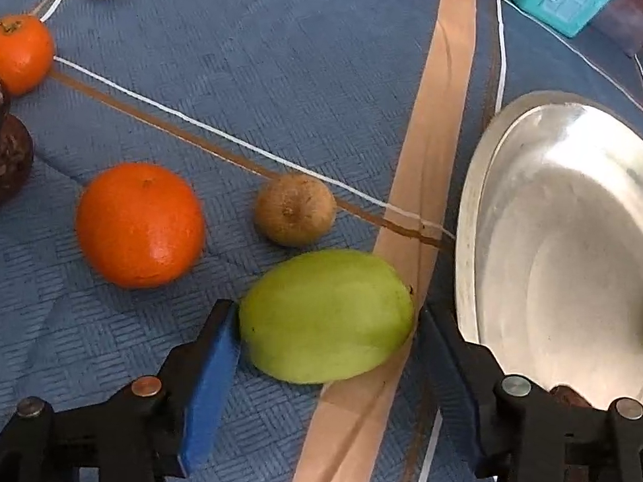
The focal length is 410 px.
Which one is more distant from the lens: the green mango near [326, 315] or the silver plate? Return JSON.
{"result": "silver plate"}
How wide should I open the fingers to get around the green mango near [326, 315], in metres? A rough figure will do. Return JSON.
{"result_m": 0.05}
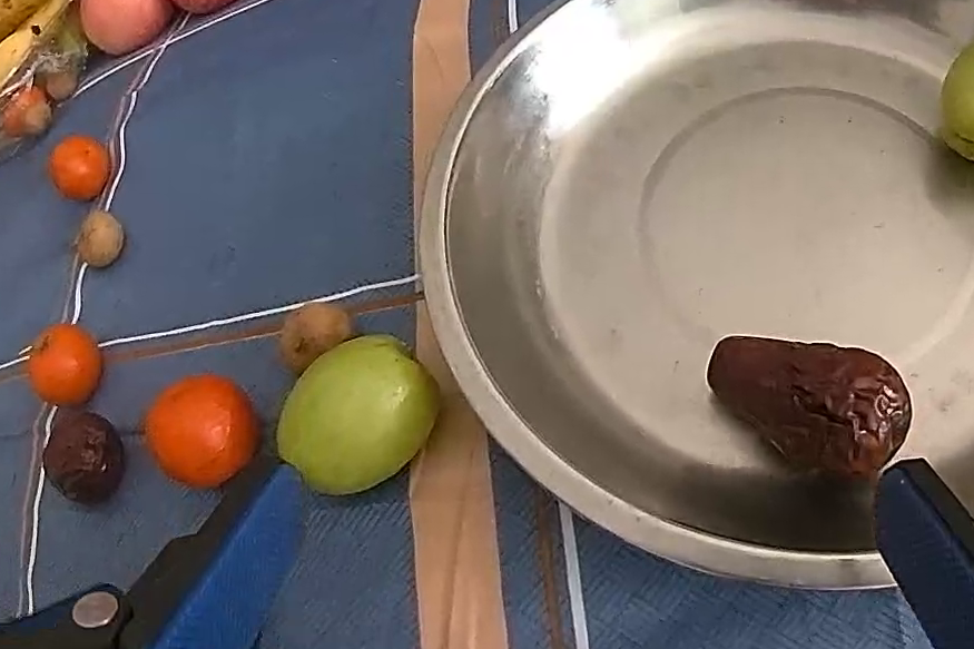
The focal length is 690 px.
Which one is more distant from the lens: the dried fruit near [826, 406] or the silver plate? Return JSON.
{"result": "silver plate"}
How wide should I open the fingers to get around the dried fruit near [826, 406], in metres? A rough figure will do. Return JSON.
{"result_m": 0.03}
